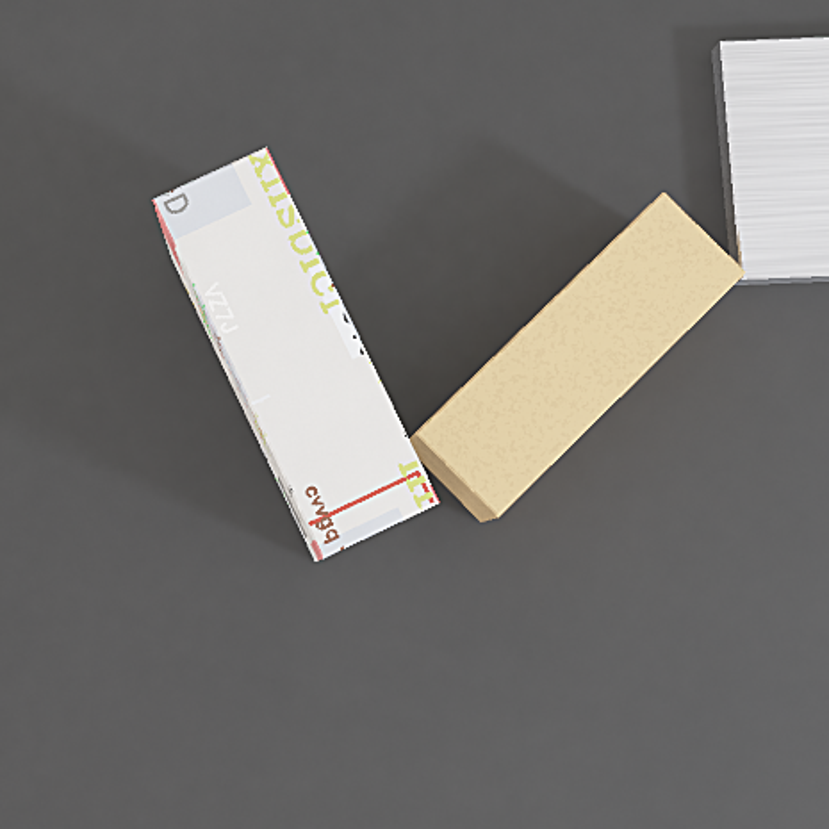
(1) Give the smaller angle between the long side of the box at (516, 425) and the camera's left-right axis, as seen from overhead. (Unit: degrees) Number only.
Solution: 45
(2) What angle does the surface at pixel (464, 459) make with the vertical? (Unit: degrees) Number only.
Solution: 90
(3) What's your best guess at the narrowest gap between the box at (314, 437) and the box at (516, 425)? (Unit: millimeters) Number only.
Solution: 8
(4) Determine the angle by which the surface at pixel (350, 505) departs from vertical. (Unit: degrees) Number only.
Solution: 90
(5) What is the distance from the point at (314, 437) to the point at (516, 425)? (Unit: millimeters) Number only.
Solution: 79
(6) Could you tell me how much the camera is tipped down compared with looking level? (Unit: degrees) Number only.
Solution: 81
